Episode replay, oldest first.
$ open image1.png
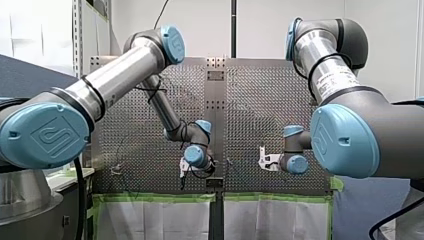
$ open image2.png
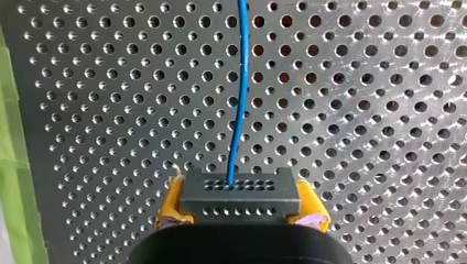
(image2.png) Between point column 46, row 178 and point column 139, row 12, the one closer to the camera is point column 139, row 12.
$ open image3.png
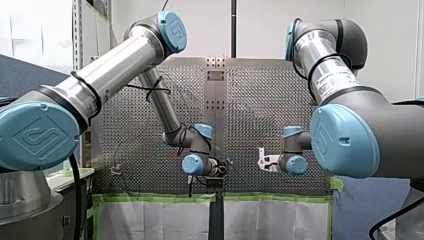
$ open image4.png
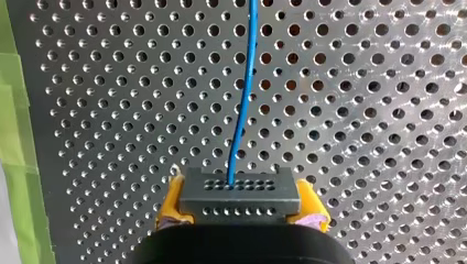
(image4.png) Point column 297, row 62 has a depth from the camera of 25 centimetres.
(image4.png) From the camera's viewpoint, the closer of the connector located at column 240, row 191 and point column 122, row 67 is the connector located at column 240, row 191.
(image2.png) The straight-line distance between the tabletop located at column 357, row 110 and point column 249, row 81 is 9 centimetres.
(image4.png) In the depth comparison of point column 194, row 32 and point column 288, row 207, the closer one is point column 288, row 207.
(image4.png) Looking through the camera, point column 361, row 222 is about 29 centimetres away.
